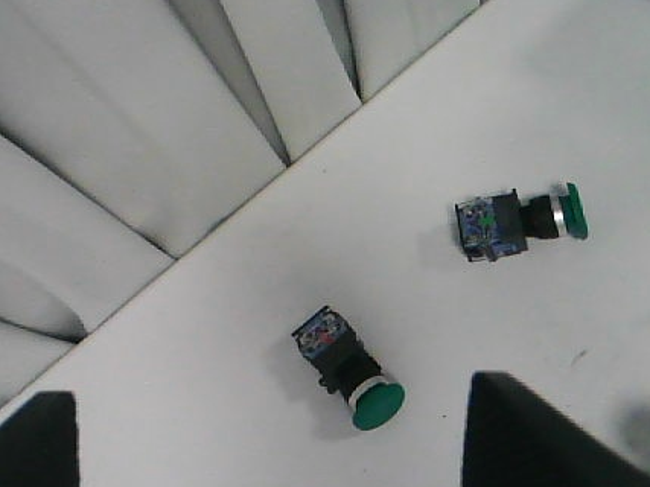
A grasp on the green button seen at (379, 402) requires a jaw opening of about 37 mm.
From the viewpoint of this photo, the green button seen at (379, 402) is 467 mm away.
